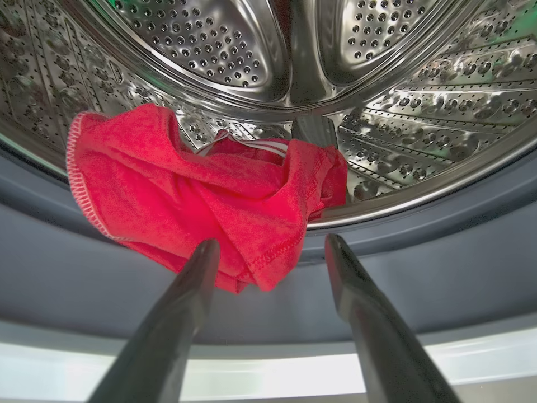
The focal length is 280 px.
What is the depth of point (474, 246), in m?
0.140
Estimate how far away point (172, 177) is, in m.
0.134
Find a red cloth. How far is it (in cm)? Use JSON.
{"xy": [164, 197], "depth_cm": 13.8}
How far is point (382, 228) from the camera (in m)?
0.172
